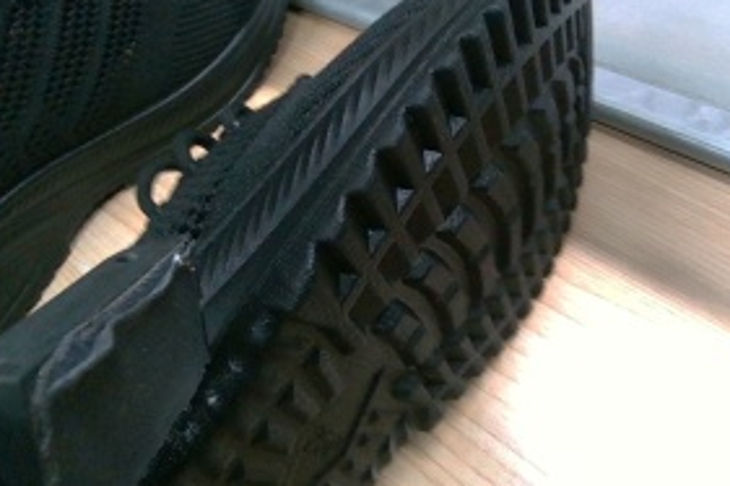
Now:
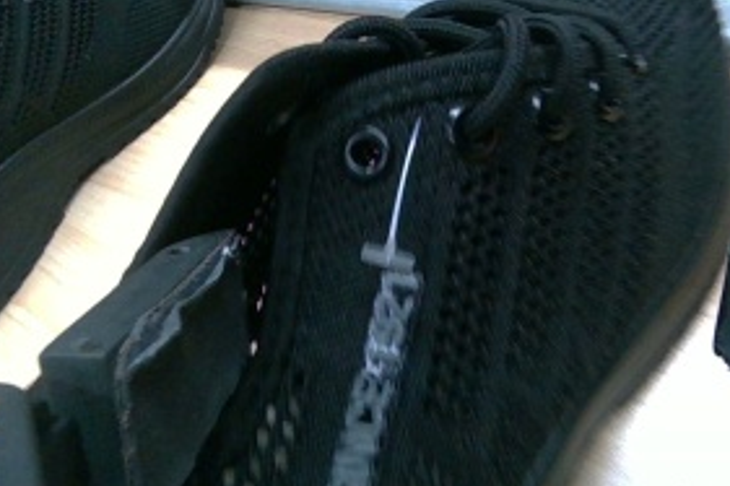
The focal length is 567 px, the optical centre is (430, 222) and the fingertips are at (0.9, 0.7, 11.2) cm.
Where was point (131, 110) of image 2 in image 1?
[166, 133]
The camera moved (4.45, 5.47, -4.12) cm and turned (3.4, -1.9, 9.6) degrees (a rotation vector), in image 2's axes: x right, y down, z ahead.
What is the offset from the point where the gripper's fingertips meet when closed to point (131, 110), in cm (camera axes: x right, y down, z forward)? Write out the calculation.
In image 1: (166, 133)
Lens distortion: small
Without the rotation = (166, 133) rotated by (-3.4, 1.9, -9.6) degrees = (182, 211)
Parallax in y = 211 - 110 = 101 px
Pixels from centre = 211 - 222 = -11 px
Depth = (focal length * move down - pixels from centre * move ahead) / parallax = (567 * 5.47 - (-11) * (-4.12)) / 101 = (3101.49 - 45.32) / 101 = 3056.17 / 101 = 30.3 cm
Right of the camera: about -16.2 cm
Down from the camera: about -6.0 cm
From the fingertips = (right, down, depth) - fingertips = (-16.2, -6.0, 30.3) - (0.9, 0.7, 11.2) = (-17.1, -6.7, 19.1) cm
Is that point where the fingertips would close? no
